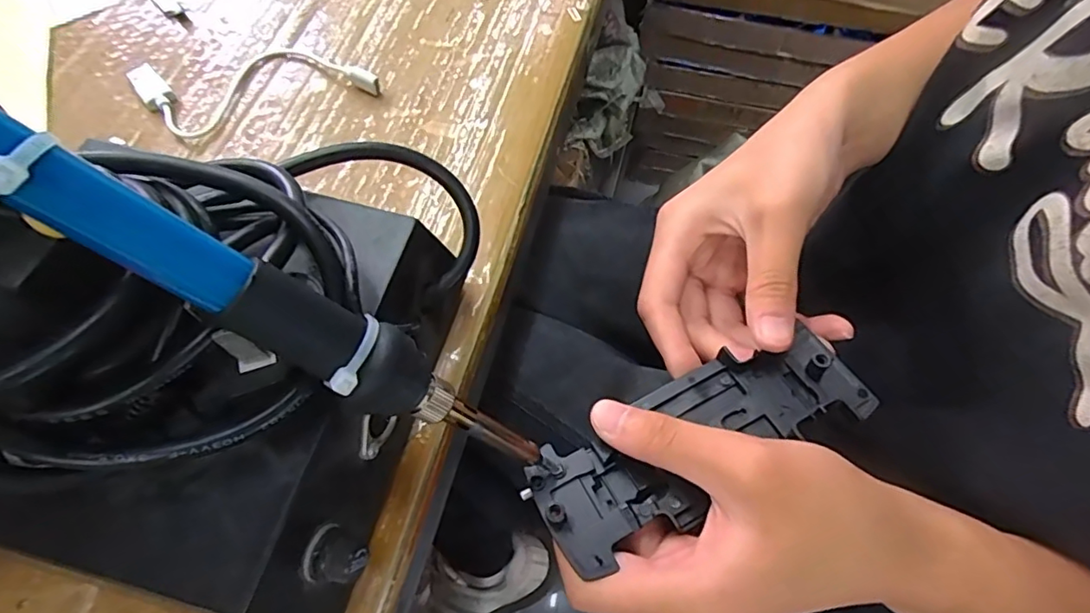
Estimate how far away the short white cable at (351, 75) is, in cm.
27.3
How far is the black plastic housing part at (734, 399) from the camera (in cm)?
20.3
